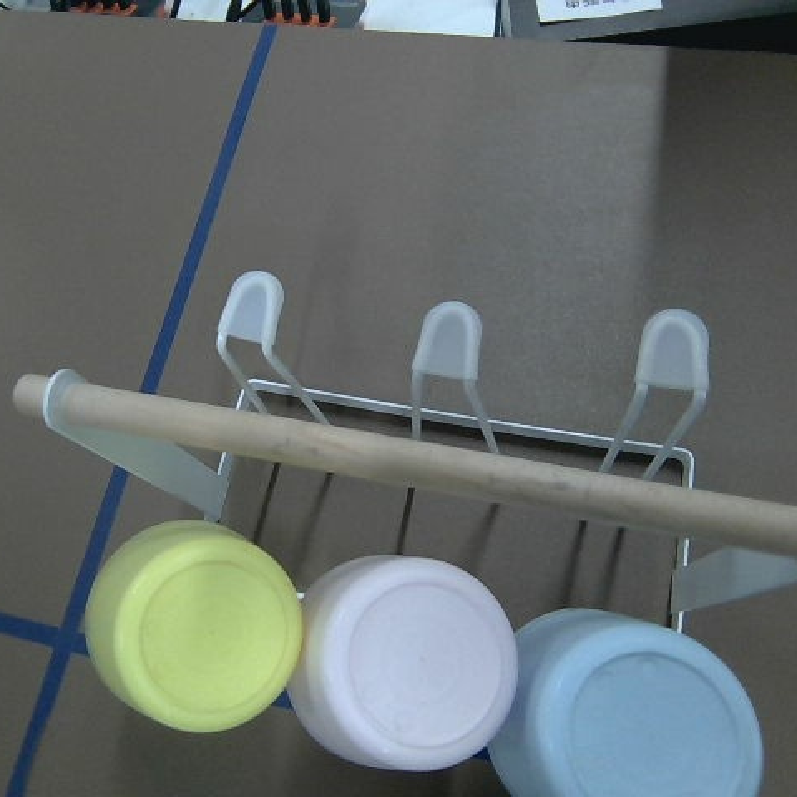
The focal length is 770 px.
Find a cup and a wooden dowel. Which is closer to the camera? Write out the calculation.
Cup: at (193, 615), depth ≈ 22.6 cm
Wooden dowel: at (721, 518), depth ≈ 19.7 cm
Compare the depths: 19.7 < 22.6
Closer: wooden dowel
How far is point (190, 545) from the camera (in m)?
0.23
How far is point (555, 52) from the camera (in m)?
0.47
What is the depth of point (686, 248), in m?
0.41
